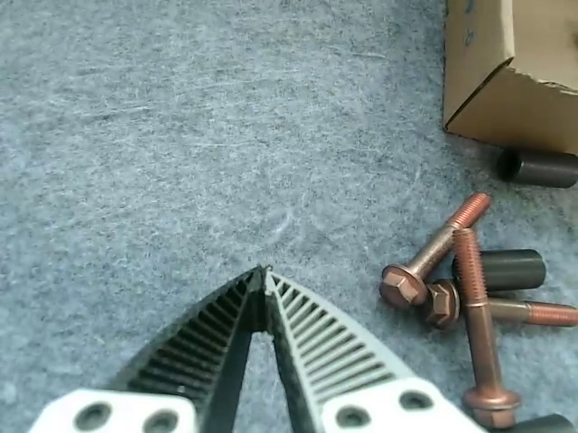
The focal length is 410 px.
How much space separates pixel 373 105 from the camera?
214 millimetres

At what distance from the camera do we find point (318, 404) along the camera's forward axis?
0.08 m

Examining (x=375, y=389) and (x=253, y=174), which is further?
(x=253, y=174)

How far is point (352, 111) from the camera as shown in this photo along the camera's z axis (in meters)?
0.21

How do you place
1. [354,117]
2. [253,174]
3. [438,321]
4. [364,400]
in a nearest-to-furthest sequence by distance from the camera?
[364,400] < [438,321] < [253,174] < [354,117]

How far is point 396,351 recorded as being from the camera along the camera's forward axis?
0.17 metres

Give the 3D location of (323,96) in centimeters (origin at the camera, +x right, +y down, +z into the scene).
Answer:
(1.8, -6.2, 21.1)

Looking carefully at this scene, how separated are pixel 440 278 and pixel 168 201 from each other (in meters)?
0.12

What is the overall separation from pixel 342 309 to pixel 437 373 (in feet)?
0.15

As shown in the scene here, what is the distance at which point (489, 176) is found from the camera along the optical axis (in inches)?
8.23

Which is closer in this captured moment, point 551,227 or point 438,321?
point 438,321

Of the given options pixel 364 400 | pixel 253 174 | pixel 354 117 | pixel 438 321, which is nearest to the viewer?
pixel 364 400

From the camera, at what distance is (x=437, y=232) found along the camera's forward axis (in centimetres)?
18.7

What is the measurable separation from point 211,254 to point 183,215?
0.02 meters

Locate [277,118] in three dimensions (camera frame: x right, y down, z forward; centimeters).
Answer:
(-0.6, -4.9, 20.2)

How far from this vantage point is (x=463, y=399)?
6.43 inches

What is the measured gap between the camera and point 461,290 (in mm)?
165

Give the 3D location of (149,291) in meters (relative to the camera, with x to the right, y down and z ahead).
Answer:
(-0.055, 0.030, 0.161)

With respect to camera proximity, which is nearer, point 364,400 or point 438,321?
point 364,400

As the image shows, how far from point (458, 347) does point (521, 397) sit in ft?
0.10

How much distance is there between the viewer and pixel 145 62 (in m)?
0.20

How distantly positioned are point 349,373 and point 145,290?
0.10 meters

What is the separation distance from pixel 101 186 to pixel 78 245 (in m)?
0.03
